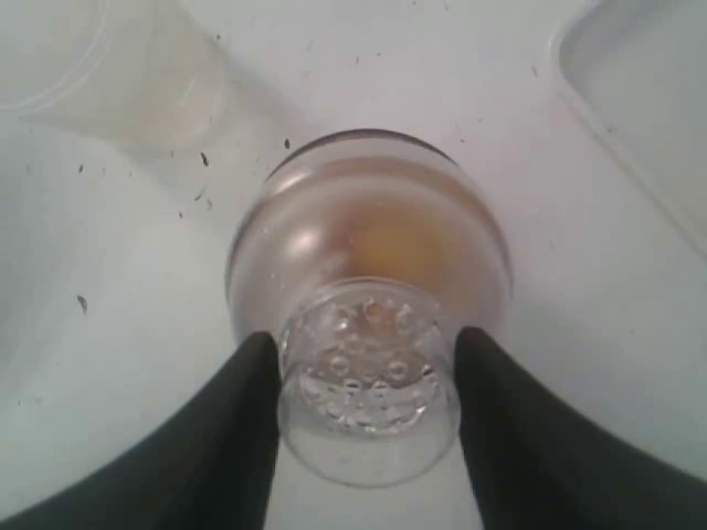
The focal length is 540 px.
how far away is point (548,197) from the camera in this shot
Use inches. 12.6
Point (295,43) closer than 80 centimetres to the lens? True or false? True.
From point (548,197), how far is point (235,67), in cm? 20.4
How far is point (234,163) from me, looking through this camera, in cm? 33.5
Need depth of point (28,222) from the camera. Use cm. 34.4
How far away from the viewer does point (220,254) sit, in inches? 13.2
